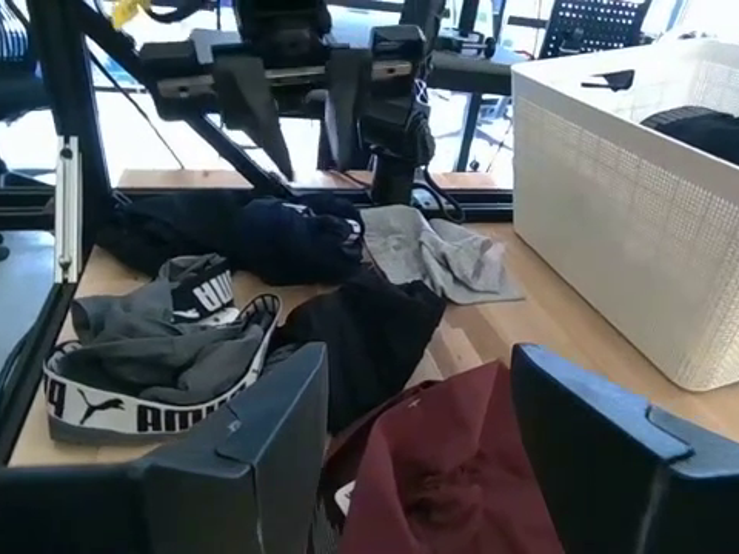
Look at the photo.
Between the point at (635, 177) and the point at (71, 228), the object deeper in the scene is the point at (71, 228).
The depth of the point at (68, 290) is 19.1 inches.
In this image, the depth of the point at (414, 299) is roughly 16.5 inches.
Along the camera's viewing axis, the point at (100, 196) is 21.6 inches out.
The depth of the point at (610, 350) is 19.5 inches.
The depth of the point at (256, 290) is 20.6 inches.
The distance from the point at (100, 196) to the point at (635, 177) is 21.2 inches.
